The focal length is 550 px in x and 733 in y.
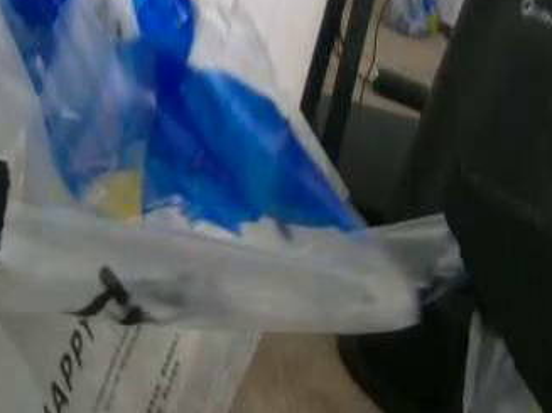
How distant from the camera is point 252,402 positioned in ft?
2.678

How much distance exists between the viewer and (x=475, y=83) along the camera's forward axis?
2.424ft

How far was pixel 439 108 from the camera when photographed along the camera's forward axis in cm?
78.6

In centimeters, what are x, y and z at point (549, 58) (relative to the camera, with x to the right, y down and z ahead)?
(30.8, -12.9, 69.1)

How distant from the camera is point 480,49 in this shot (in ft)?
2.392

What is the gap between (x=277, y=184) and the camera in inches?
9.56

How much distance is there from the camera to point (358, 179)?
1.196 metres

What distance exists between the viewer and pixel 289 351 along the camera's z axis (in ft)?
3.029

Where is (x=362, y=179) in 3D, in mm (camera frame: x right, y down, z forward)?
(174, -44, 1197)

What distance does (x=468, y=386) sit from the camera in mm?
778

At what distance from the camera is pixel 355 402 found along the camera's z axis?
88.9 centimetres
